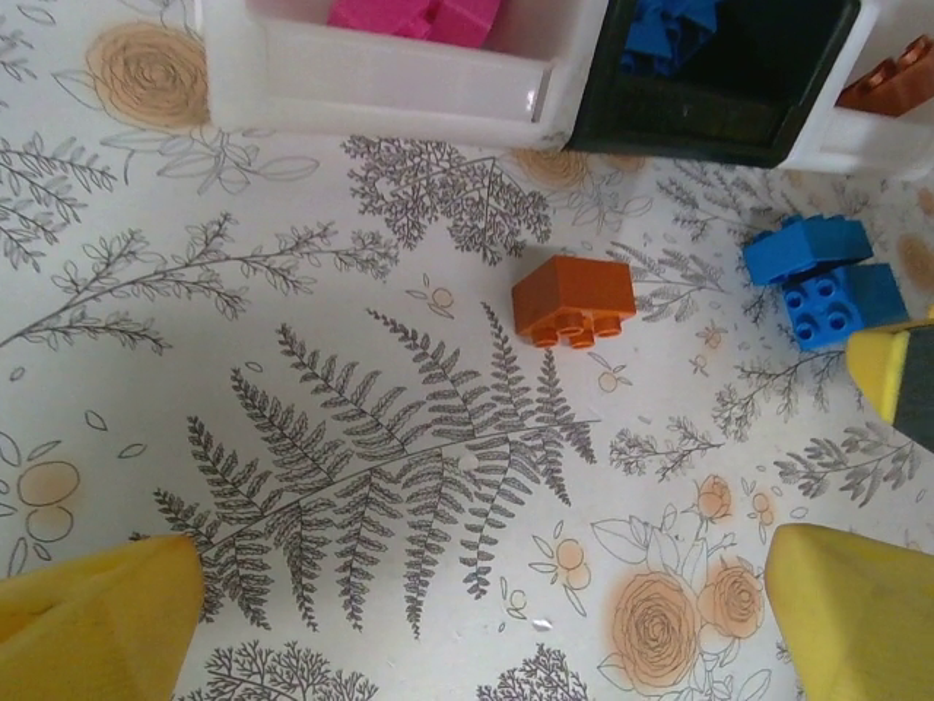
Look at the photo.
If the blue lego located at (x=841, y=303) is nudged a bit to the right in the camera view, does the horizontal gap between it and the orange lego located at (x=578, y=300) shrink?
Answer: no
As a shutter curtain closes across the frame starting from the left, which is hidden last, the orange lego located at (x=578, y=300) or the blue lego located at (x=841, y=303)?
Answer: the blue lego
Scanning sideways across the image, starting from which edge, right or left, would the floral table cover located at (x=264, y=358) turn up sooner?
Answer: left
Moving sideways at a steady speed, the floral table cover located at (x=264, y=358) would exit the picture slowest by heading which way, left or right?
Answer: right
